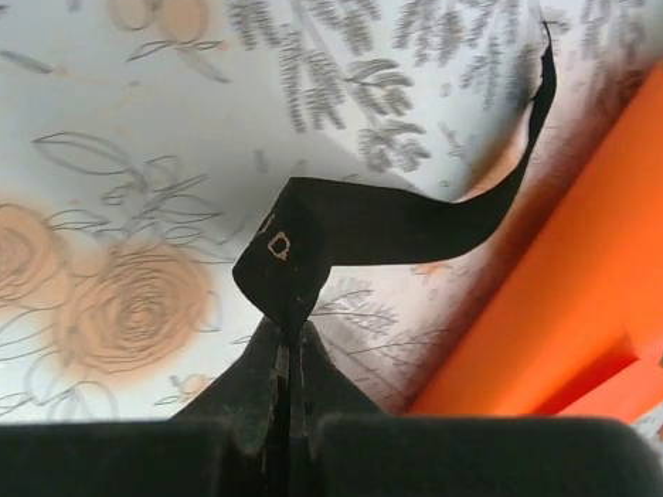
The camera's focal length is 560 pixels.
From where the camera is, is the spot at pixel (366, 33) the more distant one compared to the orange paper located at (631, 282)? no
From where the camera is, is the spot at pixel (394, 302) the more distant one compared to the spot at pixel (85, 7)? yes
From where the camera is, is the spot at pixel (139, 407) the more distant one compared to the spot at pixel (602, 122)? no
